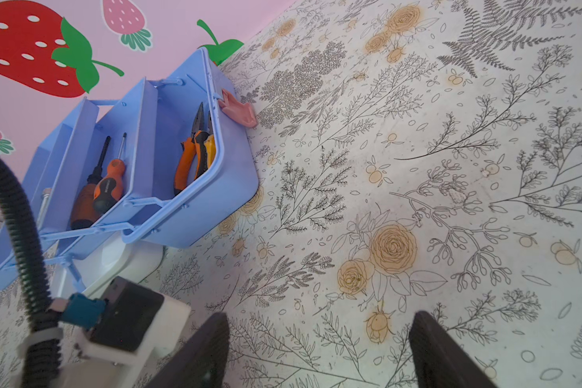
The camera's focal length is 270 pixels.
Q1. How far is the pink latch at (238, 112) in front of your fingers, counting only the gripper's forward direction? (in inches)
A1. 12.6

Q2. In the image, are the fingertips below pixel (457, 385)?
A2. no

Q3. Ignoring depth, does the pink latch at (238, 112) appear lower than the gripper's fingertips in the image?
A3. no

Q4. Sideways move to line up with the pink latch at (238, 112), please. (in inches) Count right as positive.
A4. -4.5

